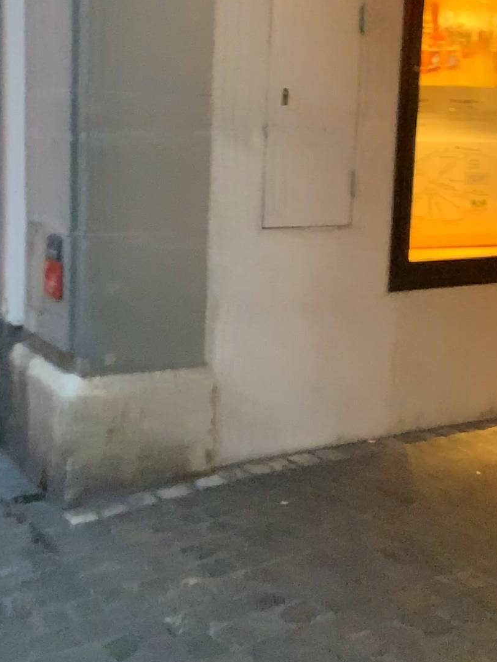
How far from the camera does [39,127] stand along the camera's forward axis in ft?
10.4

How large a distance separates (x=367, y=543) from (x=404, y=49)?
174 centimetres

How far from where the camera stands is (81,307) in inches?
119

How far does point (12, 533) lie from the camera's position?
289 centimetres

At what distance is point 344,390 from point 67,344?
3.67 ft

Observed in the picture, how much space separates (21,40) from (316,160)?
1.09m

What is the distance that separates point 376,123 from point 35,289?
1.35m

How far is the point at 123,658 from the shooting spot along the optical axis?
2283 mm

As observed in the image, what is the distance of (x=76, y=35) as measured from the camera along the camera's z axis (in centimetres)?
284

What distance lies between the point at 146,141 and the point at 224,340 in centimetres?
75

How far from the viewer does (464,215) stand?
433 centimetres

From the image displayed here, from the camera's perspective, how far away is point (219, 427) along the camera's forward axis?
3432 millimetres

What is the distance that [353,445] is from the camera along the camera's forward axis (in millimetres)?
3730

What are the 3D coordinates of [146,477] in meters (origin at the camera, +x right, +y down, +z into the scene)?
(-0.34, 0.48, 3.26)

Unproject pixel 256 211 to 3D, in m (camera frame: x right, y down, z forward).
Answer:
(0.03, -0.41, 3.33)

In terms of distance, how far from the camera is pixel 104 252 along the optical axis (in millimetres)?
3036

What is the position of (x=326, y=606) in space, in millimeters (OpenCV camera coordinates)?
(188, 674, 2498)
